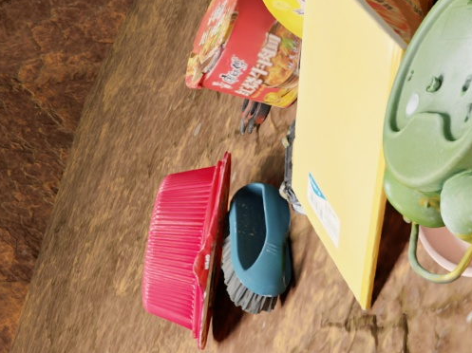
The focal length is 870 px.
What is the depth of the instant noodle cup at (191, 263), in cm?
85.4
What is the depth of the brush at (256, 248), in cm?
77.2
